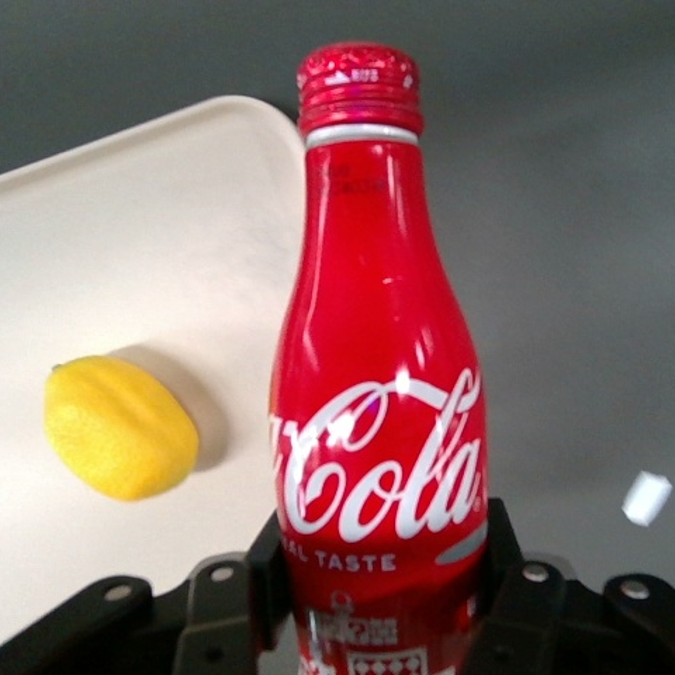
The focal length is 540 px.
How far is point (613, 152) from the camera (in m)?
0.274
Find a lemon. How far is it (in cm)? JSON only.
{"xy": [118, 426], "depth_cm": 24.9}
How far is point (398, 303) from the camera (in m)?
0.110
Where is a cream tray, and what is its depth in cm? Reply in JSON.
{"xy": [175, 239], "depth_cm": 27.8}
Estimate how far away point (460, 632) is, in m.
0.119
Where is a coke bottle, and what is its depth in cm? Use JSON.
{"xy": [376, 408], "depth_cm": 10.6}
